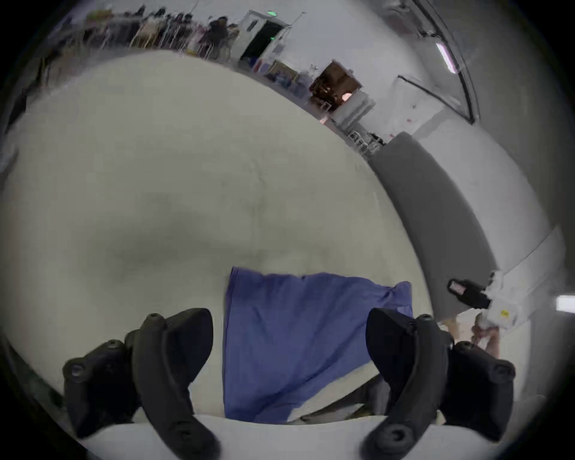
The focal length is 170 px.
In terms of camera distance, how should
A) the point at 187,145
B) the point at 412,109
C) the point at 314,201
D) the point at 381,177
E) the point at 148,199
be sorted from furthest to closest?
the point at 412,109 → the point at 381,177 → the point at 314,201 → the point at 187,145 → the point at 148,199

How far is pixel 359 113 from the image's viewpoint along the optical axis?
5.061 meters

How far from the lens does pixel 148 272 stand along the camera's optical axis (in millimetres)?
128

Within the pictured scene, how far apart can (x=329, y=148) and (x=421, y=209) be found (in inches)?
30.93

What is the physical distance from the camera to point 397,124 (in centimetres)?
599.1

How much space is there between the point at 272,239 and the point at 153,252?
0.163m

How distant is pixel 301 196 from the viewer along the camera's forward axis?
369mm

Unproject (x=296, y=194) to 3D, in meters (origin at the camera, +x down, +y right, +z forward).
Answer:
(-0.077, 0.020, 0.360)

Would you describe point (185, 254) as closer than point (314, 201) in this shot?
Yes

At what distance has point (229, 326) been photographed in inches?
6.11

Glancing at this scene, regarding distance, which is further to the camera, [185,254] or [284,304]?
[284,304]

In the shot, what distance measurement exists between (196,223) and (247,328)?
0.449 ft

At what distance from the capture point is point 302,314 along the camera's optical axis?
213 mm

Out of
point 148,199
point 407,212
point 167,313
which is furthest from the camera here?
point 407,212

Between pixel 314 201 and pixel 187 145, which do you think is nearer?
pixel 187 145

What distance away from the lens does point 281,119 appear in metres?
0.576

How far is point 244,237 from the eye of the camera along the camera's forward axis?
224 mm

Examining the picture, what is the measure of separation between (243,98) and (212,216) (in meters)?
0.537

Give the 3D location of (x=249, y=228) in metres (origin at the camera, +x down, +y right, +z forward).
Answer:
(-0.003, -0.054, 0.238)

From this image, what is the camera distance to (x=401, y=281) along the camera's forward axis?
56.6 centimetres

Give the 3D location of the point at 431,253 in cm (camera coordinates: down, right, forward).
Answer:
(14.4, 90.6, 81.8)

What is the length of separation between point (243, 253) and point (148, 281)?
0.119 meters

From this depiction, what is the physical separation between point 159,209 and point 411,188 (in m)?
1.419
